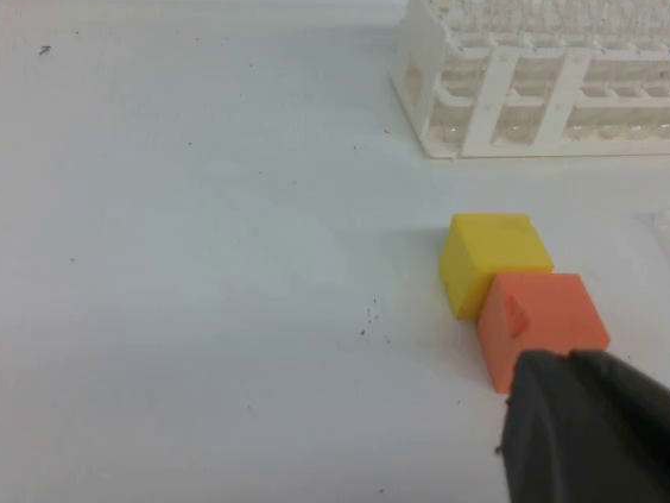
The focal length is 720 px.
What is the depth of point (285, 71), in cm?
46.7
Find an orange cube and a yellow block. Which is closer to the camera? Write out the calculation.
Orange cube: at (547, 312), depth ≈ 26.1 cm
Yellow block: at (488, 244), depth ≈ 29.3 cm
Compare the depths: 26.1 < 29.3
Answer: orange cube
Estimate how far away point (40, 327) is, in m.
0.289
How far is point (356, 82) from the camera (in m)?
0.460
